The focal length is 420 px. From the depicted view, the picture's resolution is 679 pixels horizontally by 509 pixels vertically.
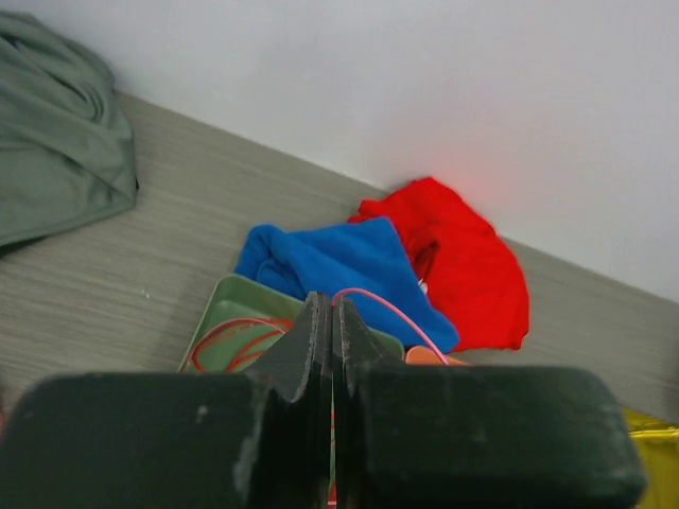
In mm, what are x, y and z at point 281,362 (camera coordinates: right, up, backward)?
(-12, -22, -87)

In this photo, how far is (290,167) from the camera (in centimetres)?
51.2

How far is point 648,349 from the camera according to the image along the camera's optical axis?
23.14 inches

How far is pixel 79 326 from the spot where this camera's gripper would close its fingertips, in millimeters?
308

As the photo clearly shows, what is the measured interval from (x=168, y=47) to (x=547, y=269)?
0.551 m

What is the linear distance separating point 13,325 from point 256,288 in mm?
200

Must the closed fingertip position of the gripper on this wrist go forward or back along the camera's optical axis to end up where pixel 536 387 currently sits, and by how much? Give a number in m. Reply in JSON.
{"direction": "back", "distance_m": 0.115}

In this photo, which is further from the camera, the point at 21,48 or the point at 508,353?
the point at 508,353

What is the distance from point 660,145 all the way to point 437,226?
9.29 inches

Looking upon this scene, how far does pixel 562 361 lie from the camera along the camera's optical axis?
1.723 ft

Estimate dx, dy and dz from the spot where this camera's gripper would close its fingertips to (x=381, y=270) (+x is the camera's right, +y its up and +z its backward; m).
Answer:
(0.045, 0.004, -0.278)

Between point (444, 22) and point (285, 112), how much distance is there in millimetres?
192

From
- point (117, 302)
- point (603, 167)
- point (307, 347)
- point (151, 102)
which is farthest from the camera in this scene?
point (151, 102)

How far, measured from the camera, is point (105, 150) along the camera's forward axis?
1.261 feet

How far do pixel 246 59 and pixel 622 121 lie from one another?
37.7 cm

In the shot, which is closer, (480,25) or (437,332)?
(480,25)

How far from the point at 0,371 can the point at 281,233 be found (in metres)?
0.253

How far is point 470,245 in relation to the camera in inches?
19.09

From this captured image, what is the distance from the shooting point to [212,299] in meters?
0.353

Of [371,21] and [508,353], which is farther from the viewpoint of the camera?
[508,353]

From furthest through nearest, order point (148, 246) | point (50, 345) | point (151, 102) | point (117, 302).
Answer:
point (151, 102)
point (148, 246)
point (117, 302)
point (50, 345)

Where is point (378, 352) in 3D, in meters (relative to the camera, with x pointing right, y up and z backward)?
(0.008, -0.021, -0.093)

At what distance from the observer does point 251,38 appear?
398mm

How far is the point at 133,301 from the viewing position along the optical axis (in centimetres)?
38.2

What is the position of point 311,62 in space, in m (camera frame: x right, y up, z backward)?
(-0.029, 0.192, -0.408)

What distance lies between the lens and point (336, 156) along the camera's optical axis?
513mm

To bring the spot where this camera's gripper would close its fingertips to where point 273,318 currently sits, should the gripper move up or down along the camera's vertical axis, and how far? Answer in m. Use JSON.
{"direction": "down", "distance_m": 0.043}
